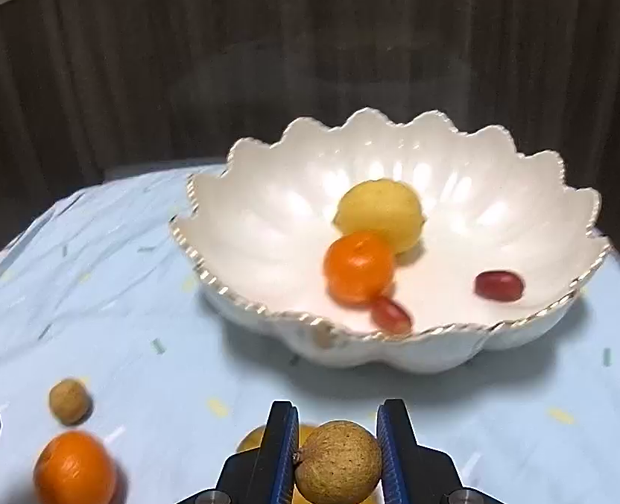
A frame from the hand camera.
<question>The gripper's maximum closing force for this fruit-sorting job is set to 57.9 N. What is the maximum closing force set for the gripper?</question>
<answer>57.9 N</answer>
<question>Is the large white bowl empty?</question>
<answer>No</answer>
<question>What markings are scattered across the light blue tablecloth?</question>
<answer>Small coloured dashes</answer>
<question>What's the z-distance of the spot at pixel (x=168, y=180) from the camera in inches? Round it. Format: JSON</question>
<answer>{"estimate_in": 19}</answer>
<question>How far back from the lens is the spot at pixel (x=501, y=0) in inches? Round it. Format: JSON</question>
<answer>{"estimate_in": 19}</answer>
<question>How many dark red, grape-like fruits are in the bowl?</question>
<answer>Two</answer>
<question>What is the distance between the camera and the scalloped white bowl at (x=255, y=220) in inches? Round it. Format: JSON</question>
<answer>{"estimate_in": 14}</answer>
